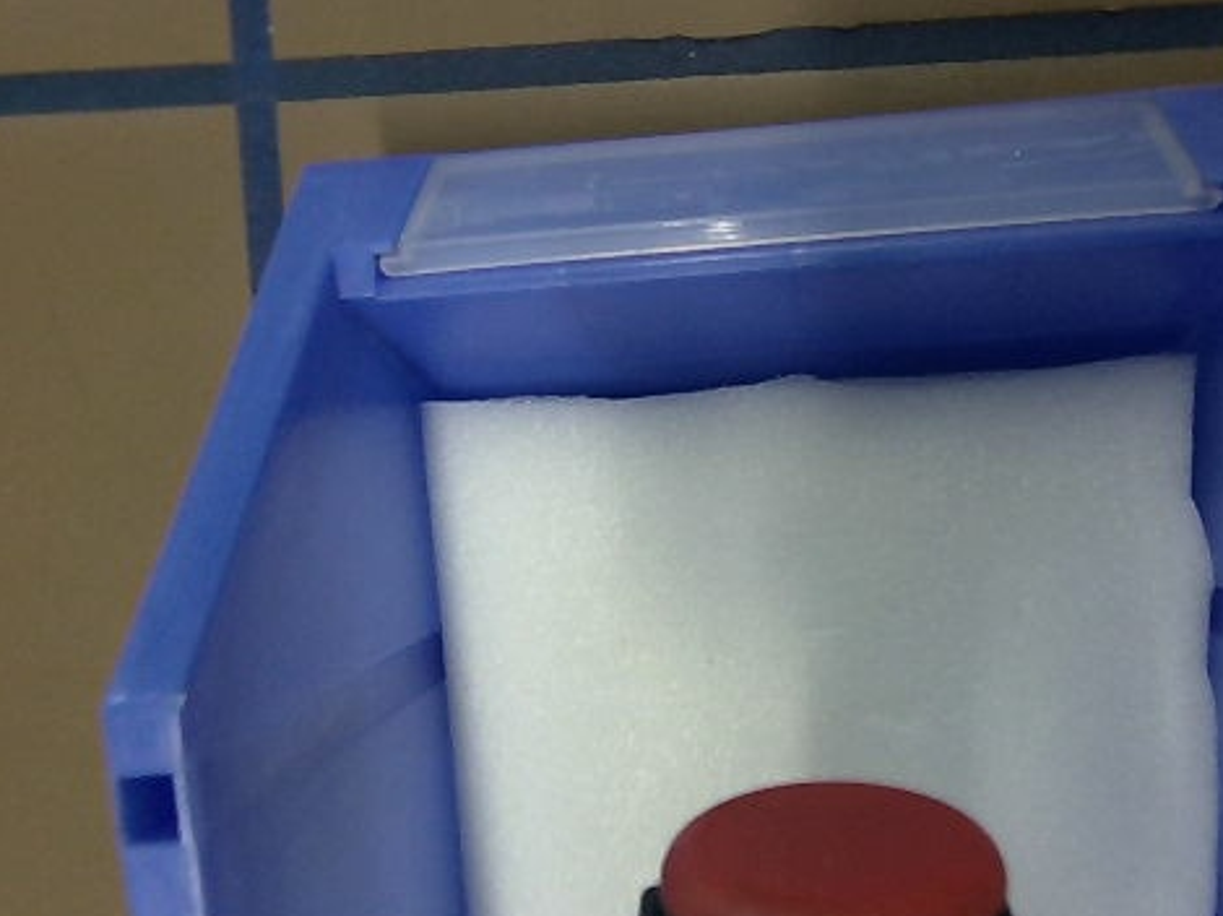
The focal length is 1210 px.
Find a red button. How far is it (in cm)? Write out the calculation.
Location: (828, 883)
Endpoints: (662, 887), (1003, 887)
Size in pixels = 1003 − 662 = 341 px
Real size ≈ 3.9 cm
Depth = focal length × real size ÷ size in pixels = 1210 × 3.9 ÷ 341 = 13.8 cm
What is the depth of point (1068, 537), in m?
0.259
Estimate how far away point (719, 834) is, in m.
0.149
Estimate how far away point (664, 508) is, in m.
0.263
